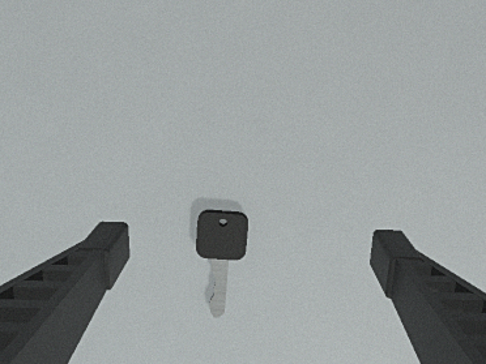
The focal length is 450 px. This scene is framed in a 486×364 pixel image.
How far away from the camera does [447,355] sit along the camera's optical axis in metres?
0.089

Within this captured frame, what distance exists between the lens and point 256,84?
0.194 m

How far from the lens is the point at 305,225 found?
21.6 centimetres

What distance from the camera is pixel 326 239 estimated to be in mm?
218

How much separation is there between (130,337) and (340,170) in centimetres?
13.8

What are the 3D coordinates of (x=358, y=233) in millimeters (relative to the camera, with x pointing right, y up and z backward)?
(56, -25, -217)

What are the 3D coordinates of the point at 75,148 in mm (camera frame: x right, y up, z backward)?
(-75, 15, -204)

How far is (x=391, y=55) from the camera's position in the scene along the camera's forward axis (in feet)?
0.622

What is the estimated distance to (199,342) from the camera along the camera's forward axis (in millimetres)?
238

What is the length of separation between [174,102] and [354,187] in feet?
0.299

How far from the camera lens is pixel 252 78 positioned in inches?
7.61

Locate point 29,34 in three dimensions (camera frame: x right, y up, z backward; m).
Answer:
(-0.089, 0.062, -0.188)

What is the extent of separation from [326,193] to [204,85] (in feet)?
0.246

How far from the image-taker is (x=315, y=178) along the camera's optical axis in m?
0.208

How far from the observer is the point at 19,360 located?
0.264 feet
